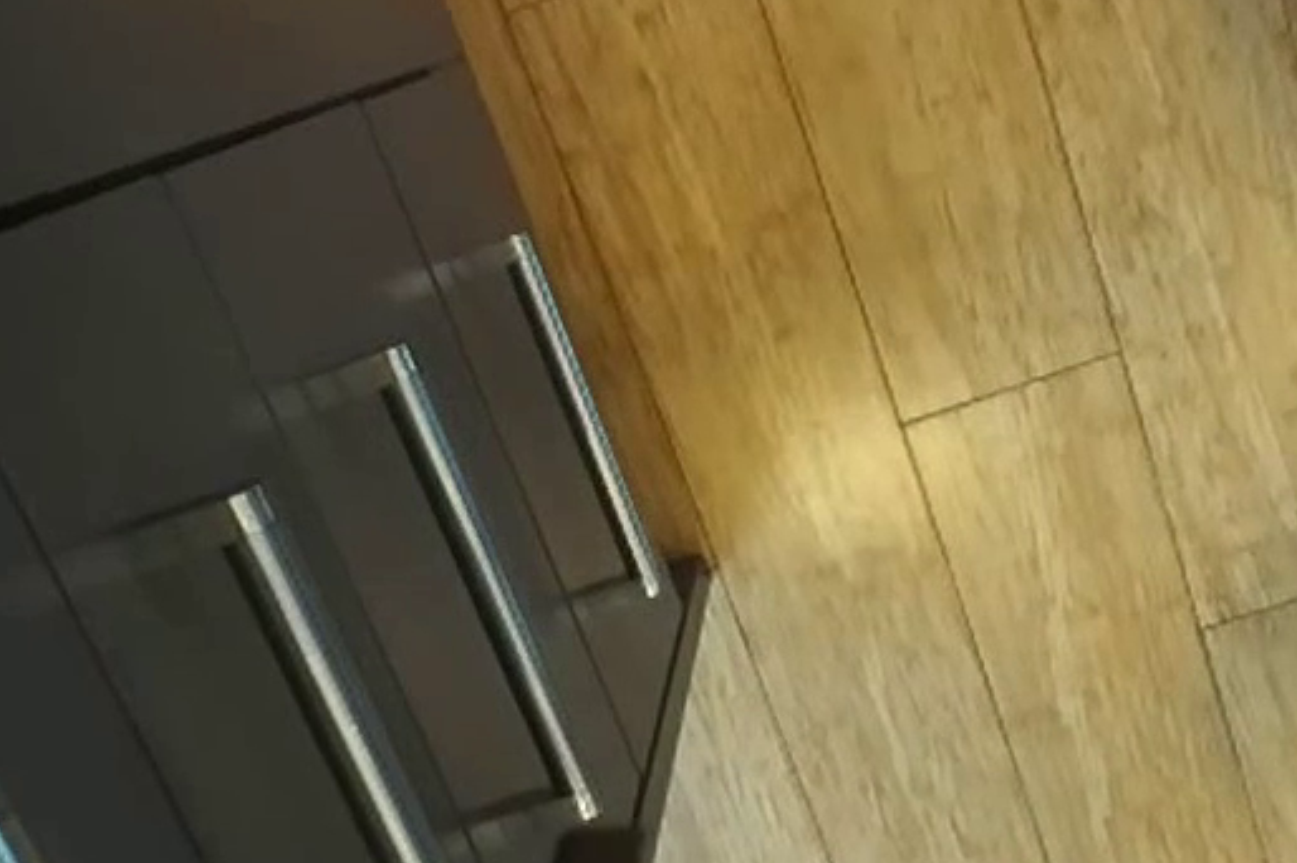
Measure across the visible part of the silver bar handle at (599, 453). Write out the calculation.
Physical size ≈ 17.2 cm
Edge pixels: (512, 235), (656, 596)
Size in the image = √((656 - 512)² + (596 - 235)²) = 389 px
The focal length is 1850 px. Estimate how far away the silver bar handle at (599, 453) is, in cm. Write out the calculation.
Depth = focal length · physical size / size in the image = 1850 · 17.2 / 389 = 81.8 cm
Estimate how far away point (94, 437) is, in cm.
43.5
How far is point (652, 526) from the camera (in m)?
1.15
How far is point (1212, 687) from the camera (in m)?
1.18
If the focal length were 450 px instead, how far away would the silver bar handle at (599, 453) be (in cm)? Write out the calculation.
Depth = focal length · physical size / size in the image = 450 · 17.2 / 389 = 19.9 cm
